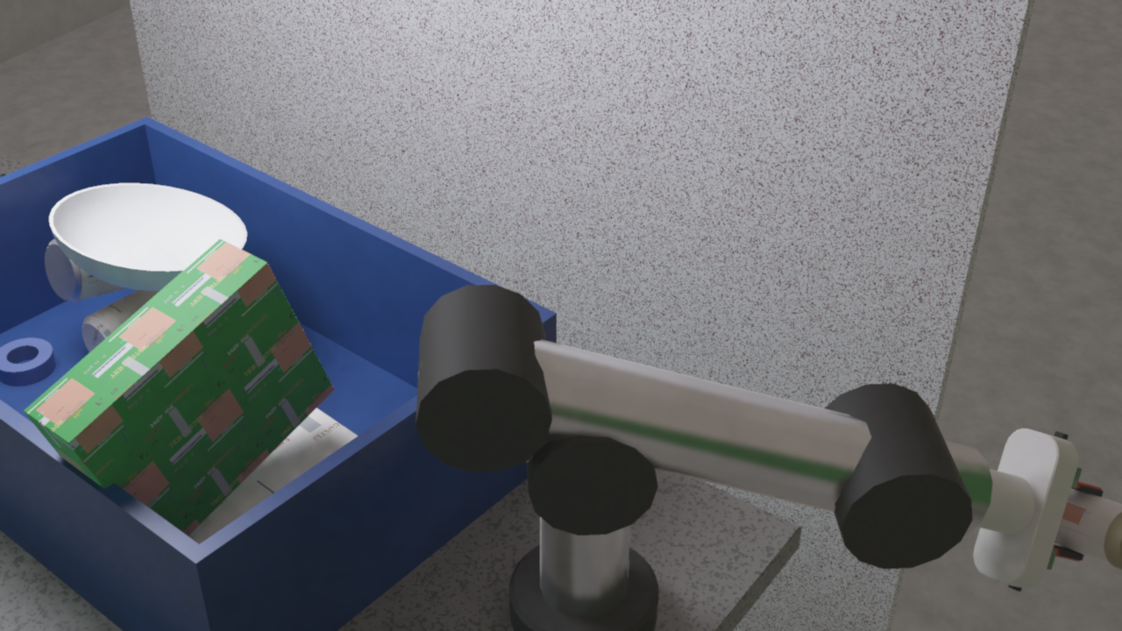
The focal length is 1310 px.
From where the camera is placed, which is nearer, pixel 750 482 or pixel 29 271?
pixel 750 482

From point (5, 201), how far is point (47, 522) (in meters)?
0.431

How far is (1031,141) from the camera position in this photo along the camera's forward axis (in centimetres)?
379.7

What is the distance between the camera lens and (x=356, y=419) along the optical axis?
4.307 feet

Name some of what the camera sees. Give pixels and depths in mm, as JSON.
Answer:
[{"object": "bowl", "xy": [140, 231], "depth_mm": 1358}, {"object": "box", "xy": [188, 389], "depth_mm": 1015}]

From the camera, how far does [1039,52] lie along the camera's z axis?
4313mm

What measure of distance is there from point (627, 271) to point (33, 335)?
68.9cm

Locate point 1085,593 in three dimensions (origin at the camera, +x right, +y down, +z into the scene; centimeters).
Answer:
(94.7, 50.2, 236.7)

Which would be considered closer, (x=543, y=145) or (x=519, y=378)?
(x=519, y=378)

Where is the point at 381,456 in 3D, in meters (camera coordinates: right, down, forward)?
(-0.143, 0.113, 1.049)

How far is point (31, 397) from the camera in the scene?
1336mm

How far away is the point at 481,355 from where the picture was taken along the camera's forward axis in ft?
2.966

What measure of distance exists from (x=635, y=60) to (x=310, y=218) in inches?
15.98

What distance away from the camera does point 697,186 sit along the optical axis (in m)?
1.496

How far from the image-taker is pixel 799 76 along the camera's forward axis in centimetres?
134.9

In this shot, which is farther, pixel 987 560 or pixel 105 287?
pixel 105 287

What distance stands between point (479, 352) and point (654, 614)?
0.310 m

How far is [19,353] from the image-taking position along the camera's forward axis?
4.524ft
